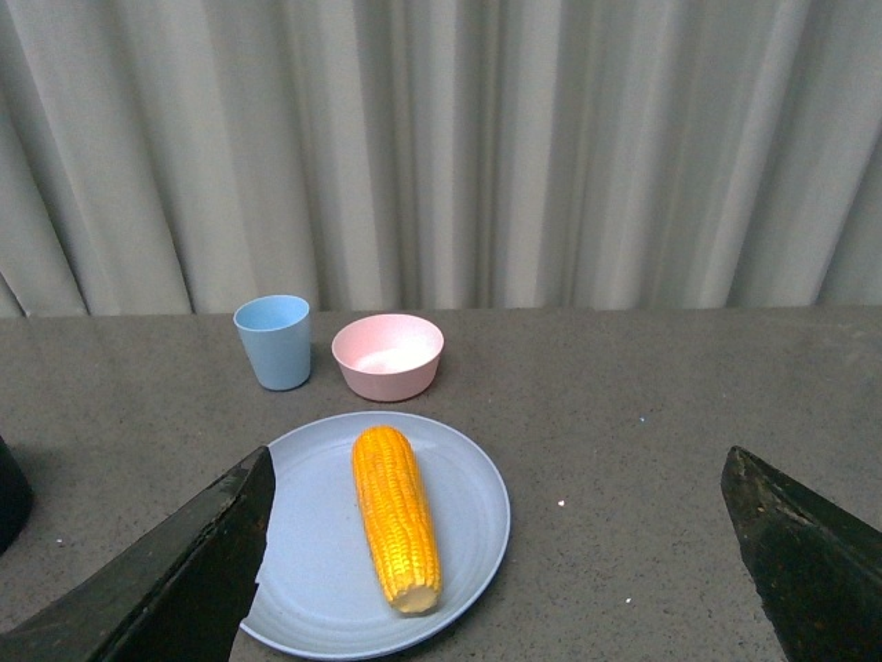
Advance the TCP 0.086 m along its approach direction: would it remain short of the corn located at (396,516)? Answer yes or no.
Yes

How far does the corn located at (396,516) sit to either side of the jaws in m? No need to be exact.
0.04 m left

To point directly at the corn located at (396,516), which way does the arm need to shift in the wrist camera view, upward or downward?
Down

